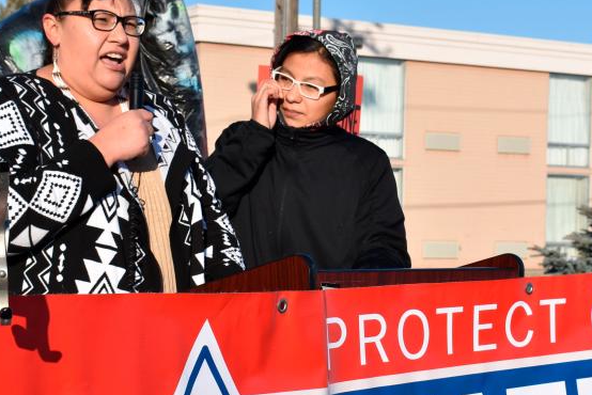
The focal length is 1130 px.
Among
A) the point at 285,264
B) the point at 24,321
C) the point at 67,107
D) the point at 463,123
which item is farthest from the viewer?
the point at 463,123

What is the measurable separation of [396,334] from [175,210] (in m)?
0.73

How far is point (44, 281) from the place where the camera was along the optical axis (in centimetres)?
244

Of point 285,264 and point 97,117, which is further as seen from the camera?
point 97,117

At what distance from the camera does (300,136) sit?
11.7 feet

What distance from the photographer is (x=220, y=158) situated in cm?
353

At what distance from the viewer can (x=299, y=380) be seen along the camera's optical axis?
216 cm

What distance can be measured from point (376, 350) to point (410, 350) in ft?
0.30

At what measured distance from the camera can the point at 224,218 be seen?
9.57ft

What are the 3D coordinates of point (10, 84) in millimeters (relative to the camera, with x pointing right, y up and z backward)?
(-646, 254, -2574)

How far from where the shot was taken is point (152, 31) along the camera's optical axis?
4526 mm

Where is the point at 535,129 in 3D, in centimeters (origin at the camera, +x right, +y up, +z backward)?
(514, 145, -2424)

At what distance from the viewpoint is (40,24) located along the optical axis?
433 cm

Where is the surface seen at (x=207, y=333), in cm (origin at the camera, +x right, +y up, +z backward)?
(-16, -25, -204)

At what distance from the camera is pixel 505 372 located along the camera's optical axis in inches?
98.2

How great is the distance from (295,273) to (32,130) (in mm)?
708

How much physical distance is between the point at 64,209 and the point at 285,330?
0.56 metres

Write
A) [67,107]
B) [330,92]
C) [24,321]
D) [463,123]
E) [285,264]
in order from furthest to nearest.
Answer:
[463,123], [330,92], [67,107], [285,264], [24,321]

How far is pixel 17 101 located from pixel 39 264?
37cm

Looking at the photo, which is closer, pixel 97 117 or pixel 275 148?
pixel 97 117

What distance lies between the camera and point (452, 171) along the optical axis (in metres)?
23.3

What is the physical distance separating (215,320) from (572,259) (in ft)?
41.6

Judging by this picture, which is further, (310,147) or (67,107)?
(310,147)
